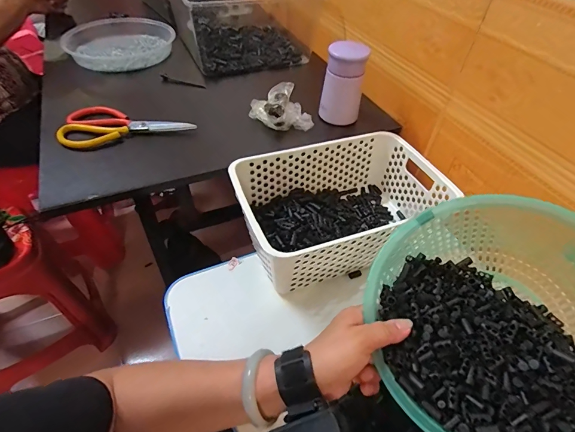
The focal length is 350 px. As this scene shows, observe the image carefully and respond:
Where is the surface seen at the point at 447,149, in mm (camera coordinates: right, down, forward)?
(266, -111, 576)

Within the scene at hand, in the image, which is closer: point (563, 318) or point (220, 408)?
point (220, 408)

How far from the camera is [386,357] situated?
1.065ft

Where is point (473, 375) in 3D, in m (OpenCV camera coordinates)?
(0.165, 0.142, 0.309)

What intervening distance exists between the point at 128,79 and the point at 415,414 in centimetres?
76.2

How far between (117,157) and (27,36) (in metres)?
1.417

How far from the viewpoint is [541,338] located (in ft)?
1.097

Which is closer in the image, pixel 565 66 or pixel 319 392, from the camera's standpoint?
pixel 319 392

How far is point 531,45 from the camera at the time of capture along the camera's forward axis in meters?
0.408

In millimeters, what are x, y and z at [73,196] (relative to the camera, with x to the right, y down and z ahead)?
(-297, -27, 480)

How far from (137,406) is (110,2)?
1243mm

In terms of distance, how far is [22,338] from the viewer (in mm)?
1177

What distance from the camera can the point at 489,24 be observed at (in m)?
0.455

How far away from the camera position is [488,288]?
0.384 metres

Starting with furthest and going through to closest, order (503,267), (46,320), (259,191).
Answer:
1. (46,320)
2. (259,191)
3. (503,267)

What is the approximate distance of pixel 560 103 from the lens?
0.407 m

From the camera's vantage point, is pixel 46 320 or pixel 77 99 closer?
pixel 77 99

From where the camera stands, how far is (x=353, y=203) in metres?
0.633

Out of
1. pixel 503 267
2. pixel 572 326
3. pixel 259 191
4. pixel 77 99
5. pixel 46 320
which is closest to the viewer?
pixel 572 326

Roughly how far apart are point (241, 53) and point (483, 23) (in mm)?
492

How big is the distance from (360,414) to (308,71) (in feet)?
2.303

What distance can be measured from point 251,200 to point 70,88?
443 mm

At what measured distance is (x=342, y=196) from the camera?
2.108 feet
